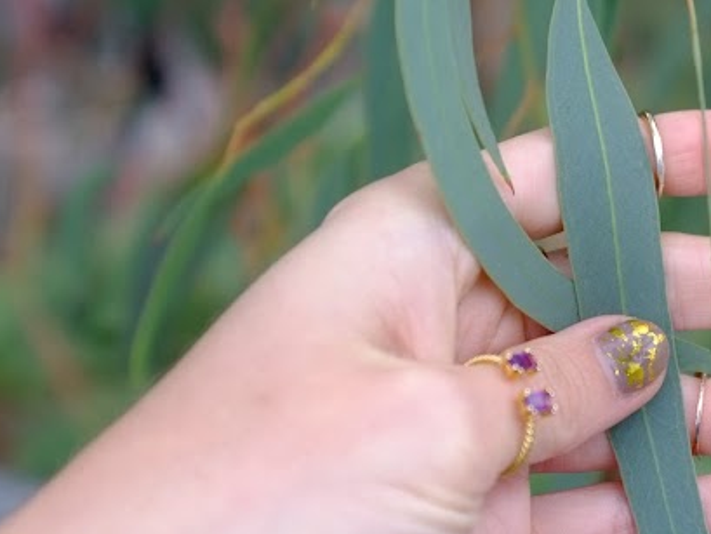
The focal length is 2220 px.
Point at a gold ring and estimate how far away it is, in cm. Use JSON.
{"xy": [525, 397], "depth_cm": 46.9}
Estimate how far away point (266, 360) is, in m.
0.47
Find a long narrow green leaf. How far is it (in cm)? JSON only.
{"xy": [449, 115], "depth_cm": 42.0}
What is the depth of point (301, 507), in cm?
45.4
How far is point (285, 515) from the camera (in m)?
0.45
